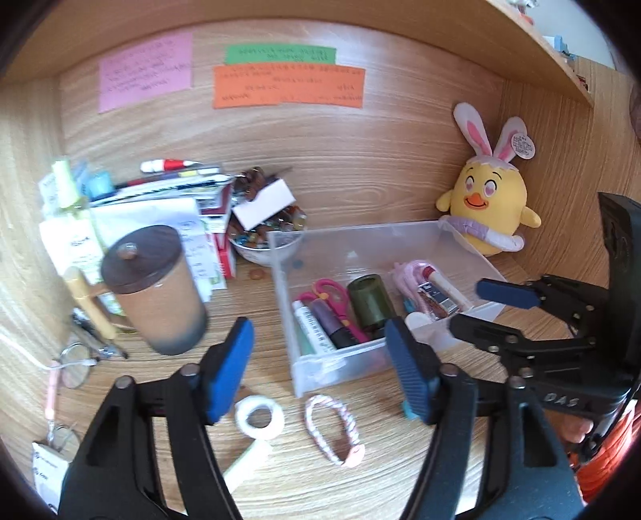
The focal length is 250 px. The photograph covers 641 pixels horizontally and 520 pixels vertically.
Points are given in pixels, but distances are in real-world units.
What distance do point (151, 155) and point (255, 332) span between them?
28.1 centimetres

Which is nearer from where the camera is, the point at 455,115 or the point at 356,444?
the point at 356,444

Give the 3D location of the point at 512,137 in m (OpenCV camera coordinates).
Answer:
(0.348, -0.221, 0.304)

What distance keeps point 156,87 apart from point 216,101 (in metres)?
0.09

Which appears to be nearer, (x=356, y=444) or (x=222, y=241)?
(x=356, y=444)

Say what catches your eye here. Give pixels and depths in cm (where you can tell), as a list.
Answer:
- dark green bottle (371, 298): 24.8 cm
- white tape roll (259, 418): 18.1 cm
- white pill bottle (417, 320): 21.6 cm
- yellow plush chick (485, 216): 33.0 cm
- clear plastic bin (361, 236)
- braided bracelet (333, 428)

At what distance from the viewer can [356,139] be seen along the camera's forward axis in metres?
0.34

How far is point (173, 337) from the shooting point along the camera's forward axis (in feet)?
0.66

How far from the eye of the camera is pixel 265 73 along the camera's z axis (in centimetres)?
24.6

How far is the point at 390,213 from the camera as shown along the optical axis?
17.34 inches

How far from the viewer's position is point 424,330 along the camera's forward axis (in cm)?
18.1

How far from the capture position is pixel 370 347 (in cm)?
17.0

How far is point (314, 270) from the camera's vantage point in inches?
12.73

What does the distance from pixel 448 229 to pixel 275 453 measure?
348 millimetres

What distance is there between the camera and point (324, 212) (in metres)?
0.40

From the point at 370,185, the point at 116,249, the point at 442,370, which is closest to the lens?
the point at 442,370

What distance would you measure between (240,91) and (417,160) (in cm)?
30.9

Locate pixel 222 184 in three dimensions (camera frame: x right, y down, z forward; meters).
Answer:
(-0.100, -0.076, 0.230)
